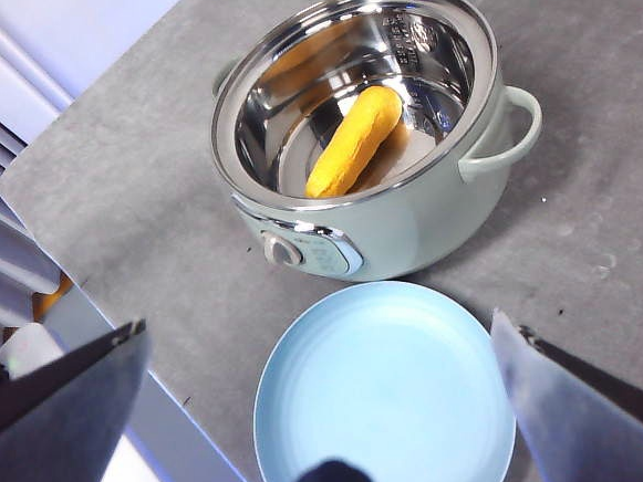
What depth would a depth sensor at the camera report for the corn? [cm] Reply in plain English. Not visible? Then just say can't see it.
The camera is separated from the corn by 43.3 centimetres.
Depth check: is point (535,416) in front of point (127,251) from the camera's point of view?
Yep.
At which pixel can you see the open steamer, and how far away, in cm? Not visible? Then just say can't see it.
(406,232), 37.4 centimetres
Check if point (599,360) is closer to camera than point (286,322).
Yep.
